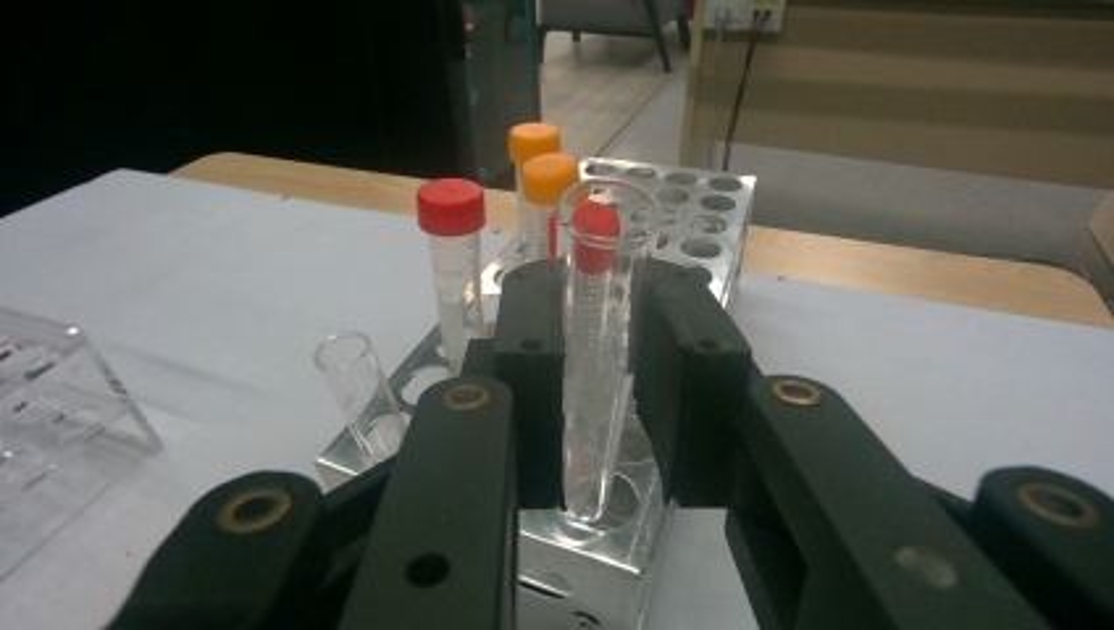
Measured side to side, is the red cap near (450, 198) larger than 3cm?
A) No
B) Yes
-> A
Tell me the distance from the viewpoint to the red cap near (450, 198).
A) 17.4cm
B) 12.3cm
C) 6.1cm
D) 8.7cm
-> A
